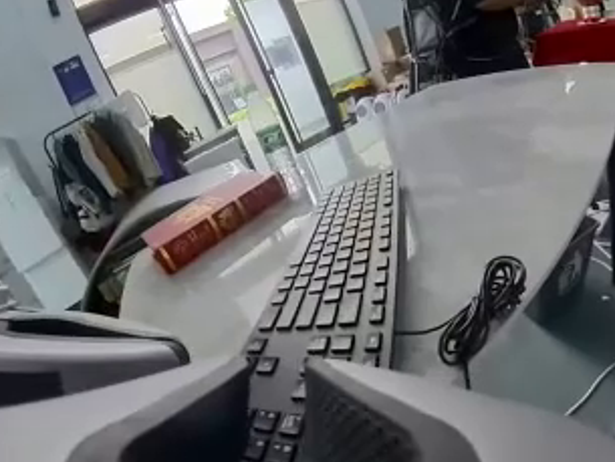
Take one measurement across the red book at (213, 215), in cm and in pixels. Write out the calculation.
Actual span ≈ 27.1 cm
Endpoints: (153, 256), (278, 173)
Span in pixels = sqrt((278 - 153)^2 + (256 - 173)^2) = 150 px
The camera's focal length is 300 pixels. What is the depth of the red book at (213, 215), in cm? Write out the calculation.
Depth = focal length * actual span / span in pixels = 300 * 27.1 / 150 = 54.2 cm
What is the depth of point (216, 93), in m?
3.64
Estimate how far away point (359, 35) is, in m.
4.20
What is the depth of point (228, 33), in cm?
358.6
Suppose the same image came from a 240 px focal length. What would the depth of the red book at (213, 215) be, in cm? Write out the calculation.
Depth = focal length * actual span / span in pixels = 240 * 27.1 / 150 = 43.4 cm
